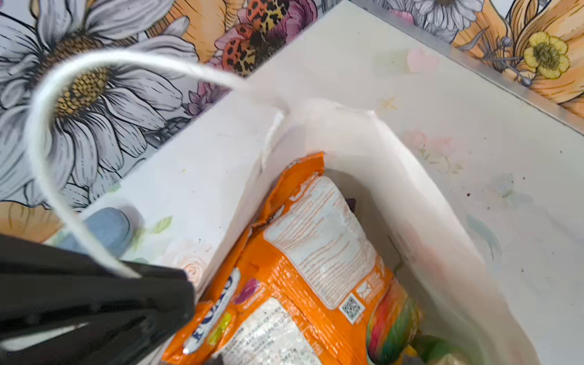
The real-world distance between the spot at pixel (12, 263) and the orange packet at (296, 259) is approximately 12cm.
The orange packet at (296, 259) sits 19cm from the camera.
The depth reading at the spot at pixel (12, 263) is 10cm.
